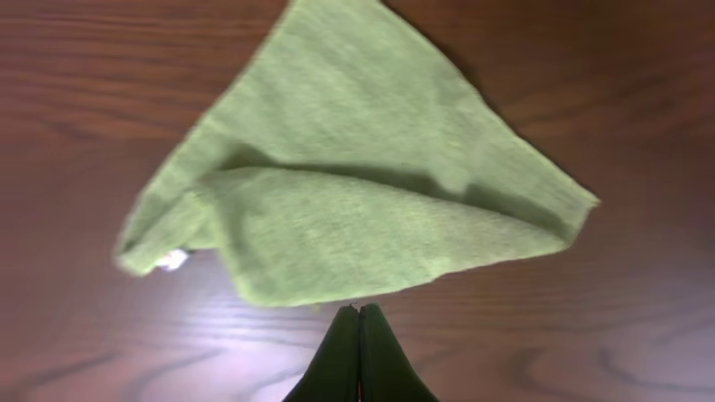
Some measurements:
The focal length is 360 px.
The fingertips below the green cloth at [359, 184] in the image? yes
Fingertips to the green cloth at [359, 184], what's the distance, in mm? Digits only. 186
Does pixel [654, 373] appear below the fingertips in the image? yes
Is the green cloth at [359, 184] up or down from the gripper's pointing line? down
